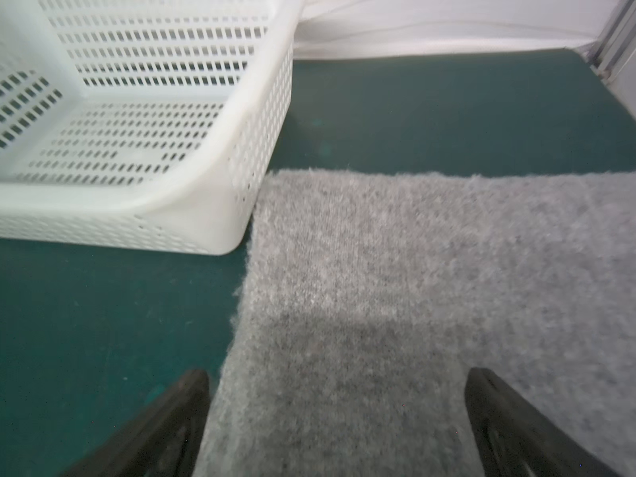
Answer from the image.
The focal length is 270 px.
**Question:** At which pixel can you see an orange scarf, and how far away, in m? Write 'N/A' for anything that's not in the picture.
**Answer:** N/A

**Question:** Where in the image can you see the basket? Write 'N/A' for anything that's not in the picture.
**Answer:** 107,197

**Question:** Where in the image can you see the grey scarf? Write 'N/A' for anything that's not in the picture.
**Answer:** 396,268

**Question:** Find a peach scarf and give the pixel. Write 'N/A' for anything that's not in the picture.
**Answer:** N/A

